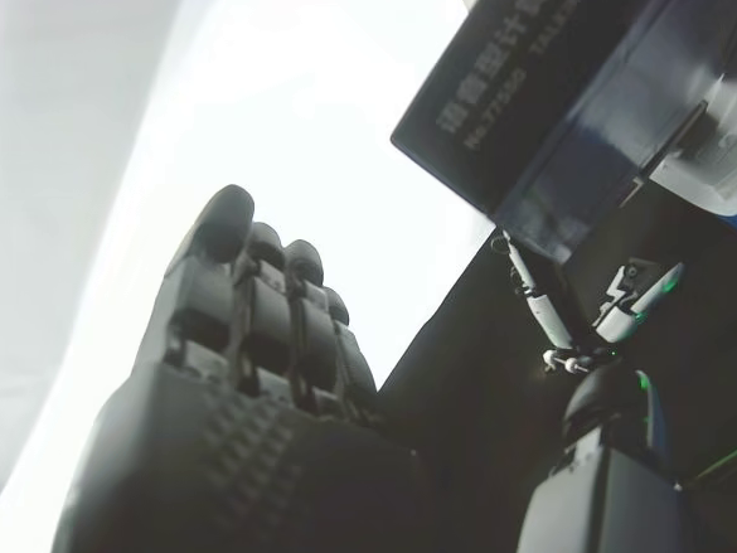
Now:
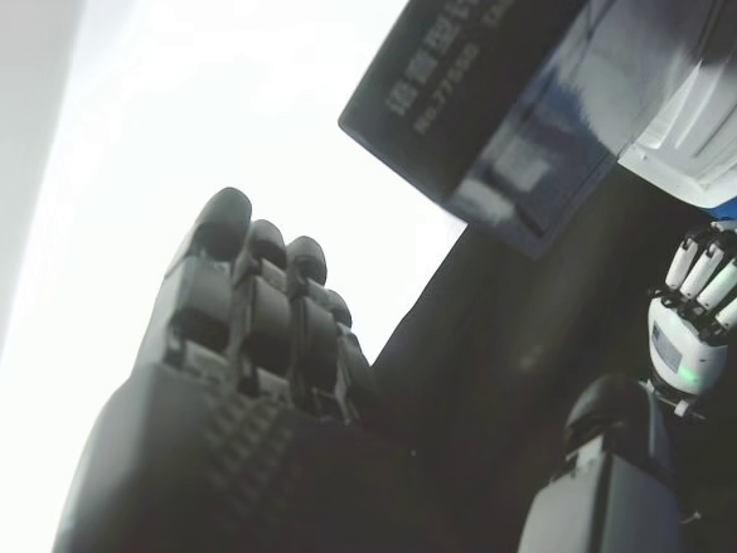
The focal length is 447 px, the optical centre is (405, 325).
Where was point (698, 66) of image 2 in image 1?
[720, 79]
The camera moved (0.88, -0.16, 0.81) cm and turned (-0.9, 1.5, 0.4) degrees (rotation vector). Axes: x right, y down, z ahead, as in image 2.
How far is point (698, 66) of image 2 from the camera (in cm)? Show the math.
Match in image 1: (720, 79)
Lens distortion: too large to triangulate
Depth ≈ 20.4 cm
